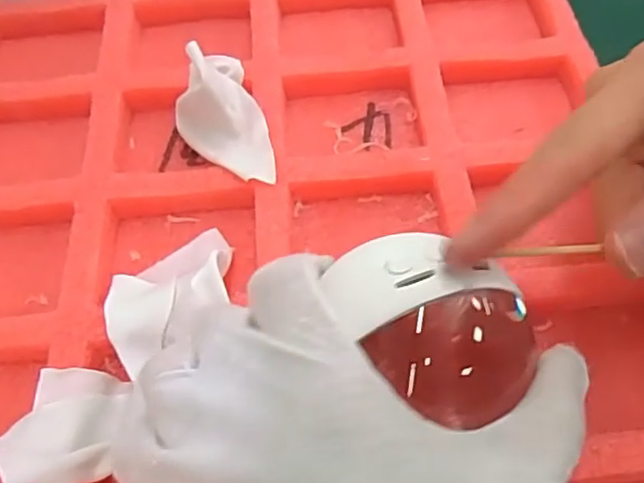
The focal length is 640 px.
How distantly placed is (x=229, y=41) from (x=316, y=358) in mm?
261

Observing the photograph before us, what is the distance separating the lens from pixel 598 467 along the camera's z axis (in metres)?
0.204

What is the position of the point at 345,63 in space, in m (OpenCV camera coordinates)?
(0.013, -0.089, 0.331)

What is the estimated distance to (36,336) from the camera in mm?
249

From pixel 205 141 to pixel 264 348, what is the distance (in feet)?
0.528

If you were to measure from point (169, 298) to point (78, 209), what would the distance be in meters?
0.065

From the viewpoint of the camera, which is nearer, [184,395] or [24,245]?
[184,395]

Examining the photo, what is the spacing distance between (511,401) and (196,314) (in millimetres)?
116

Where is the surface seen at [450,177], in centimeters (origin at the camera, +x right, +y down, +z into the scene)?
(5.7, -2.8, 28.1)

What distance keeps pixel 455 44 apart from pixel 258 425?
244 mm

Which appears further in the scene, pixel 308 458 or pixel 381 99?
pixel 381 99

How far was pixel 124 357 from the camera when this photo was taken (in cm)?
24.1

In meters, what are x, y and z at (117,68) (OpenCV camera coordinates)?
(-0.103, -0.087, 0.338)

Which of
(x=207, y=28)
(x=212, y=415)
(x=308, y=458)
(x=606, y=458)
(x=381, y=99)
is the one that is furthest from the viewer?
(x=207, y=28)

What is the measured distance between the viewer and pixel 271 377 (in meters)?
0.166

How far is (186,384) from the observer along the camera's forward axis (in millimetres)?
184

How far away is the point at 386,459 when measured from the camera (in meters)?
0.149

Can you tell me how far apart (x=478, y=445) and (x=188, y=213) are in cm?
18.0

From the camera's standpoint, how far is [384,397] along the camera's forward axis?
0.161 meters

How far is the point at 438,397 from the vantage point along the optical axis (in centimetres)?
18.3

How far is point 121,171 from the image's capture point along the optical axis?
29.6 cm

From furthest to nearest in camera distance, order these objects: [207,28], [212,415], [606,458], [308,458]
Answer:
1. [207,28]
2. [606,458]
3. [212,415]
4. [308,458]

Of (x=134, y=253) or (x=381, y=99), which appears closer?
(x=134, y=253)
